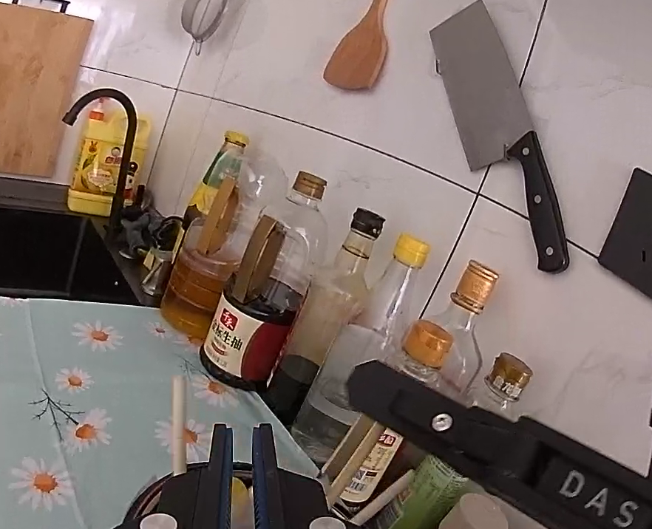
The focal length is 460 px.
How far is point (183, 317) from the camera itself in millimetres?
595

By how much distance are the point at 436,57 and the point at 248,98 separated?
1.266 feet

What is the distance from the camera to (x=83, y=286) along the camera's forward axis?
2.863 feet

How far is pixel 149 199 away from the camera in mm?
990

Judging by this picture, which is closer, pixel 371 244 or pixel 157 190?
pixel 371 244

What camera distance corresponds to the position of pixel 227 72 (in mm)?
817

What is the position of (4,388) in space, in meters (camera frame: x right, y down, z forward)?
(-0.302, 0.111, 0.342)

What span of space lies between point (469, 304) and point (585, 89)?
235 mm

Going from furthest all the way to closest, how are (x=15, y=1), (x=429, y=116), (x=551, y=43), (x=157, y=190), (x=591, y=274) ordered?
(x=157, y=190) > (x=15, y=1) > (x=429, y=116) > (x=551, y=43) > (x=591, y=274)

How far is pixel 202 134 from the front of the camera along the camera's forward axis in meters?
0.856

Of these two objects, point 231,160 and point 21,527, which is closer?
point 21,527

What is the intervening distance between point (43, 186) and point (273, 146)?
551 mm

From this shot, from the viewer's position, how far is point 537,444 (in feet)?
0.307

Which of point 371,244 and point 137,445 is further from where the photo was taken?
point 371,244

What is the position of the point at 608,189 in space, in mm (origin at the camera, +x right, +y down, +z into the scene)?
(246, -72, 338)

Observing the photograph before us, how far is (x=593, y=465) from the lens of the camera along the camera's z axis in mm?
80

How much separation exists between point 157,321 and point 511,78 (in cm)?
52.7

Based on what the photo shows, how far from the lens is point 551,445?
0.295ft

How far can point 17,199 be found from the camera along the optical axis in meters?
0.798

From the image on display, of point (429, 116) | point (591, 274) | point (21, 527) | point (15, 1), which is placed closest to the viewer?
point (21, 527)

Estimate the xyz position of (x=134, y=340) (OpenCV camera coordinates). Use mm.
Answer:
(-236, 92, 523)

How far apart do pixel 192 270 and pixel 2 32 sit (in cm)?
67.0

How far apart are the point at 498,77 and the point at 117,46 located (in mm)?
809
